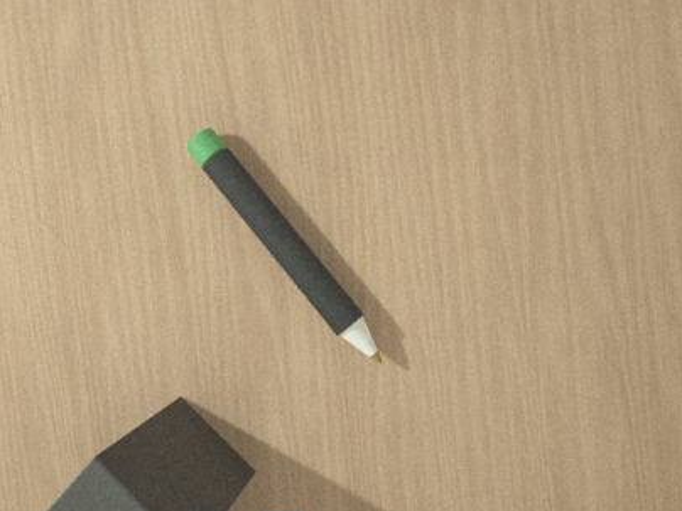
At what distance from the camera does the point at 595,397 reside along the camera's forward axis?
0.921 ft

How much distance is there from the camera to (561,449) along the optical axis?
28.4cm

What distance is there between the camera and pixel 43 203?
313 millimetres

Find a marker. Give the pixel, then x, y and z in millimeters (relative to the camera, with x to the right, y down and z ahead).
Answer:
(282, 240), at (-26, -7, 281)

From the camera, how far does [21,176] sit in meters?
0.314

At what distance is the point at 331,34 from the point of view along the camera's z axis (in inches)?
11.27

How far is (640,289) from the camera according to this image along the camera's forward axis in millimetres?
275

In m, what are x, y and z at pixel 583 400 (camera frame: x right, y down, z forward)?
(0.097, 0.059, 0.281)

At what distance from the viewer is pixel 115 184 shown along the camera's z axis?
0.306 meters

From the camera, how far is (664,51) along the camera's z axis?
26.8 centimetres
